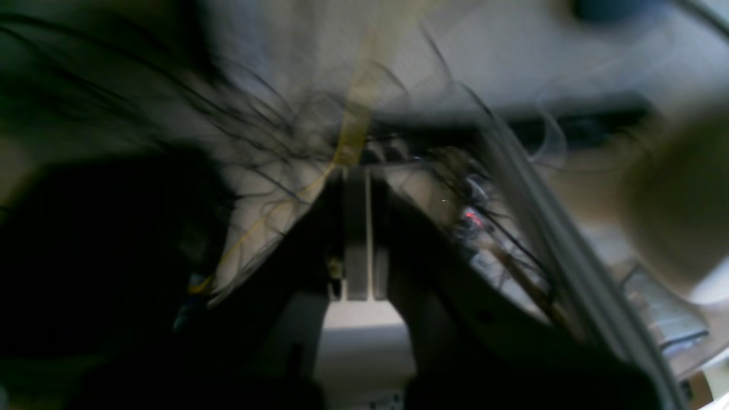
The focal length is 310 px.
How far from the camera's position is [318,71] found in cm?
14.0

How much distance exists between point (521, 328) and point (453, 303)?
1.2cm

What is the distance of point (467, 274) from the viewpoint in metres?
0.07

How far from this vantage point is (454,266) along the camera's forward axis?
0.235ft

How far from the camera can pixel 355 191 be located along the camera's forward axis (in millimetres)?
94

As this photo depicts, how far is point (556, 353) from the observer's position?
0.05 m

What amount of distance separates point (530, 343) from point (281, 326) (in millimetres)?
45

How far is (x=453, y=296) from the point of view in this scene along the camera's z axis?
0.06 metres

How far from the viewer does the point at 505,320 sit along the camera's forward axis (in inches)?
2.28

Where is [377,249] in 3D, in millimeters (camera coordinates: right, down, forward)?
(3, 13, 93)

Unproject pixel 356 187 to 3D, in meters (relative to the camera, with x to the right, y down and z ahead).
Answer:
(-0.003, -0.006, 0.095)

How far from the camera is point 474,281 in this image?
2.65 inches

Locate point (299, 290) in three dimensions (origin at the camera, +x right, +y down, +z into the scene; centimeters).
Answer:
(-1.4, 1.8, 6.8)

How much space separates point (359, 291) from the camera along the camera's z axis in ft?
0.30
